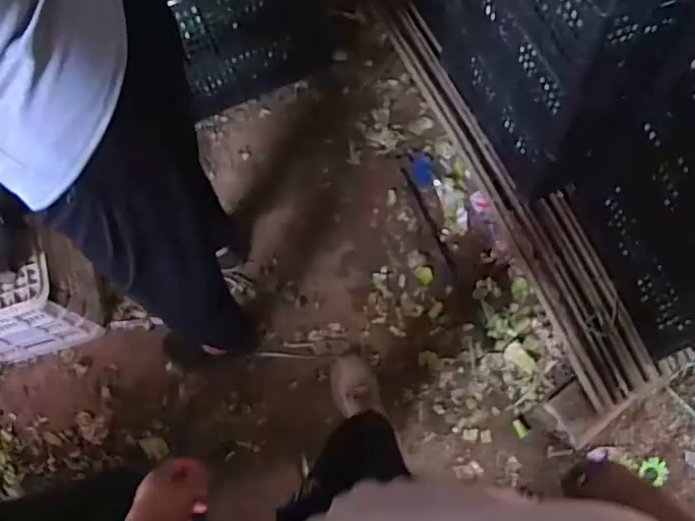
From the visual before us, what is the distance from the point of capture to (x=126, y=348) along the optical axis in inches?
59.61

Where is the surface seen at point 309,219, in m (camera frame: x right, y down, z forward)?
(-0.098, -0.106, 1.626)

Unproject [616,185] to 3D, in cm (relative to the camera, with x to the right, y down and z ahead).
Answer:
(58.2, -14.8, 126.8)

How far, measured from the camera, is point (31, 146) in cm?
56.1

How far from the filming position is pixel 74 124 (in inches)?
22.10

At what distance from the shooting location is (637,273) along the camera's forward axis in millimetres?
1298

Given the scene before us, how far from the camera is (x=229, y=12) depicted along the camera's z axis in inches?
52.73

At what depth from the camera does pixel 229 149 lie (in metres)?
1.675

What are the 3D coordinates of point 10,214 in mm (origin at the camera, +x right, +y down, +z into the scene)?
(-467, -50, 786)

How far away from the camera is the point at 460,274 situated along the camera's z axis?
1.515m

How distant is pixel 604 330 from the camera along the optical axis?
1.340 m

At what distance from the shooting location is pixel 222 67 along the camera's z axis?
1.501 meters
